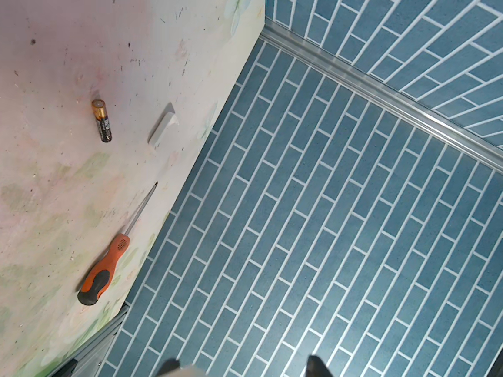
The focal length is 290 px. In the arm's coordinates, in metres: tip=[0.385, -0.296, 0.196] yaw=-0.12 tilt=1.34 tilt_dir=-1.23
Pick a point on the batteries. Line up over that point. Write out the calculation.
Batteries: pixel (101, 120)
Going straight down, the gripper lands: left of the image
Gap right in the image ≈ 0.054 m
Gap up in the image ≈ -0.163 m
Image right, in the arm's axes = (cos(yaw), sin(yaw)) = (cos(-0.12), sin(-0.12)) = (0.993, -0.120)
Image up, in the arm's axes = (-sin(yaw), cos(yaw)) = (0.120, 0.993)
Move = gap right × image right + gap up × image up = 0.054 × (0.993, -0.120) + (-0.163) × (0.120, 0.993) = (0.034, -0.168) m
New position = tip + move = (0.385, -0.296) + (0.034, -0.168) = (0.419, -0.464) m
Distance to move = √(0.034² + (-0.168)²) = 0.171 m
Lined up before the move (within 0.02 m)? 0.171 ≥ 0.02, so no
